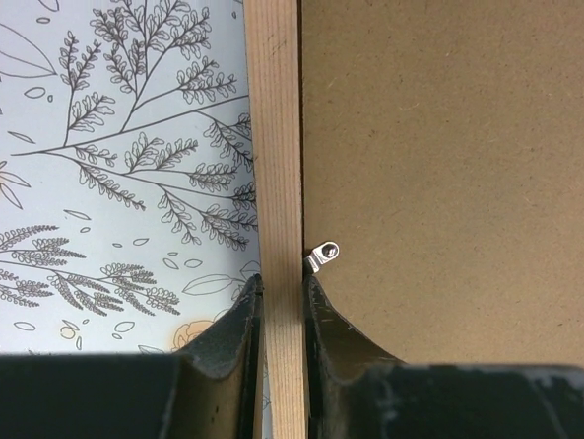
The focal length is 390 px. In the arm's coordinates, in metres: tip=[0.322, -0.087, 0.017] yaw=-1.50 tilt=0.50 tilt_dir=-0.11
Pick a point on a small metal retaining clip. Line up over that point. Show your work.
Small metal retaining clip: pixel (323, 255)
Spot straight below the gripper: (285, 288)
Error right in the picture ≈ 0.016 m
Error up in the picture ≈ 0.012 m
Picture right, in the arm's axes = (cos(yaw), sin(yaw)) = (cos(-1.50), sin(-1.50)) = (0.071, -0.997)
Picture up, in the arm's axes = (-sin(yaw), cos(yaw)) = (0.997, 0.071)
Move = error right · picture right + error up · picture up = 0.016 · (0.071, -0.997) + 0.012 · (0.997, 0.071) = (0.013, -0.015) m
Target = tip + move = (0.322, -0.087) + (0.013, -0.015) = (0.335, -0.102) m
Length of the move = √(0.013² + (-0.015)²) = 0.01985 m
Lined up already (within 0.02 m)? 0.01985 < 0.02, so yes
